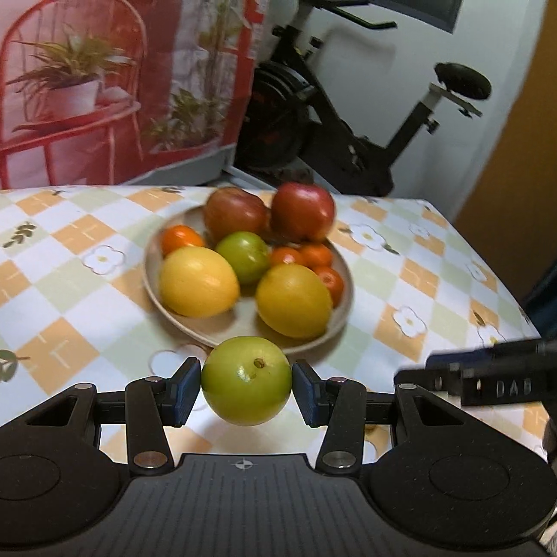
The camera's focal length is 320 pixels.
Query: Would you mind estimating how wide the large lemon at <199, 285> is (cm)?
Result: Something like 6.0 centimeters.
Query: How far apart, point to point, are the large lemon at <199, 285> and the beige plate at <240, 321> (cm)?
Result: Just about 5.6 centimeters.
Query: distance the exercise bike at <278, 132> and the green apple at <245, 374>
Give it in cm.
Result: Around 126.1 centimeters.
